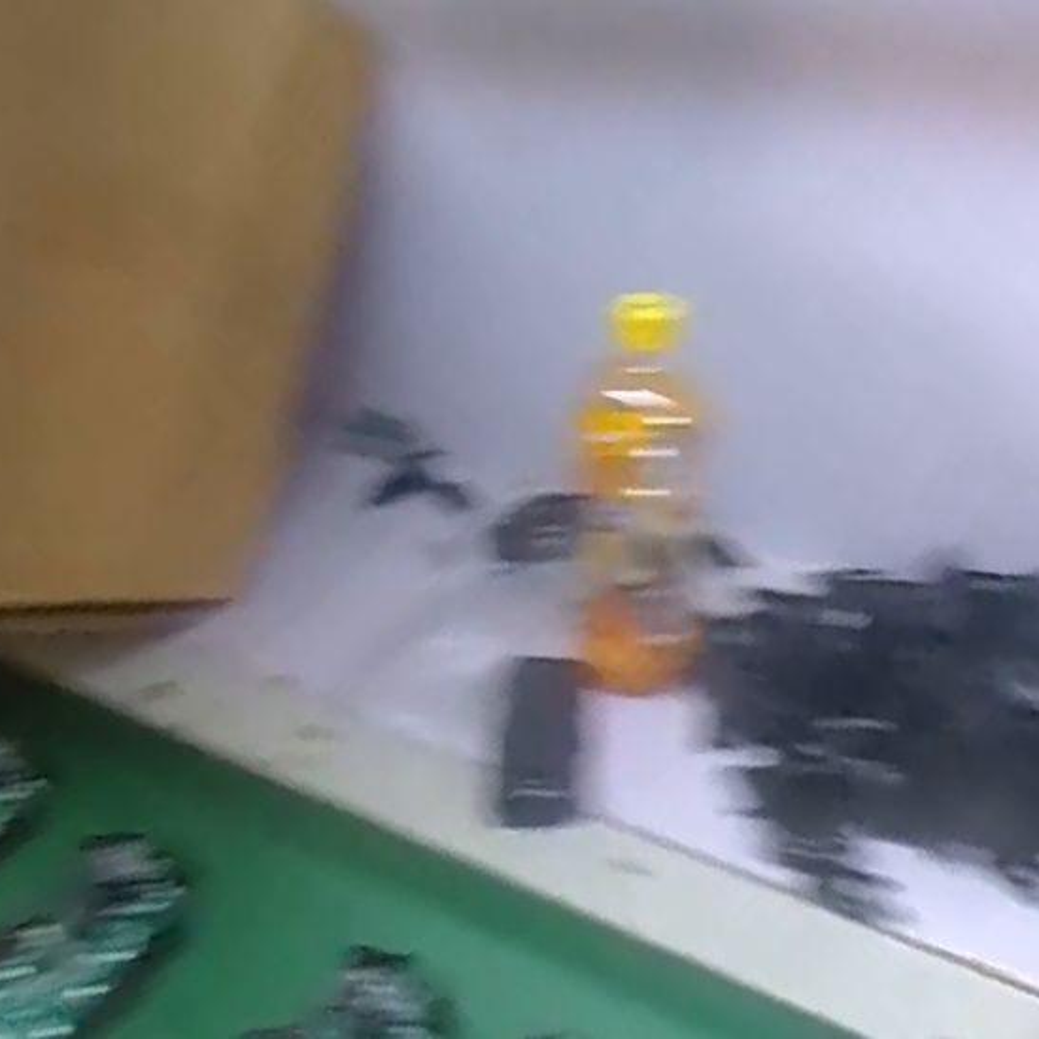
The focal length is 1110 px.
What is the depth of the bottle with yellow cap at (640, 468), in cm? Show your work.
Edges: (637, 290), (642, 694)
Physical size ≈ 20.9 cm
Size in the image = √((642 - 637)² + (694 - 290)²) = 404 px
Depth = focal length · physical size / size in the image = 1110 · 20.9 / 404 = 57.4 cm
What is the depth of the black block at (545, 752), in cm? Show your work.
Edges: (541, 656), (537, 828)
Physical size ≈ 8.9 cm
Size in the image = √((541 - 537)² + (828 - 656)²) = 172 px
Depth = focal length · physical size / size in the image = 1110 · 8.9 / 172 = 57.4 cm
